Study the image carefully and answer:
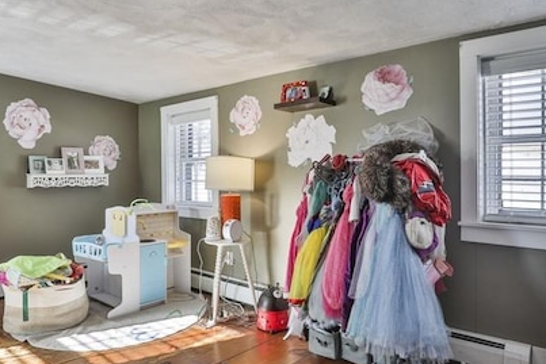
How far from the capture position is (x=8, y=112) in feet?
12.7

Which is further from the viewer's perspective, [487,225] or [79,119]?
[79,119]

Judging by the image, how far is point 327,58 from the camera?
125 inches

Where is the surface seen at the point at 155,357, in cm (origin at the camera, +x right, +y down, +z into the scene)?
(-75, 111, 263)

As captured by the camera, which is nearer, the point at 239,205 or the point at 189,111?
the point at 239,205

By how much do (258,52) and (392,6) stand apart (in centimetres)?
107

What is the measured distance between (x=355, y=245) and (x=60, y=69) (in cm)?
287

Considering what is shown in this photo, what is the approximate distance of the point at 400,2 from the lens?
2210 millimetres

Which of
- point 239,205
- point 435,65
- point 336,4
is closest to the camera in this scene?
point 336,4

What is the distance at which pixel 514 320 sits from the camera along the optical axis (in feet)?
8.07

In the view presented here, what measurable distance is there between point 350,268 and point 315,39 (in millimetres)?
1462

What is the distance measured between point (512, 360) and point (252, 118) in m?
2.58

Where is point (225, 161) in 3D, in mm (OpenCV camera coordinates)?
(-399, -166, 3531)

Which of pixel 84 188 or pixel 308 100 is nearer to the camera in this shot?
pixel 308 100

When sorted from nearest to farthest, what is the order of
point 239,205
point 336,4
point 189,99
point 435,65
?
point 336,4
point 435,65
point 239,205
point 189,99

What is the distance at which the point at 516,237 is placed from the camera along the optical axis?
96.3 inches

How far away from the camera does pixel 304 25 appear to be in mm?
2529

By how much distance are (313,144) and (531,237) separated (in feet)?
5.23

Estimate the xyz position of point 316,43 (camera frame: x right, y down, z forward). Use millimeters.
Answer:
(282, -912, 2855)

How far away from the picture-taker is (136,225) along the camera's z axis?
12.0ft

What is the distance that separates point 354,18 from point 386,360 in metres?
1.87

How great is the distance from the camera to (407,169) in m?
2.31

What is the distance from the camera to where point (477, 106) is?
2583 mm
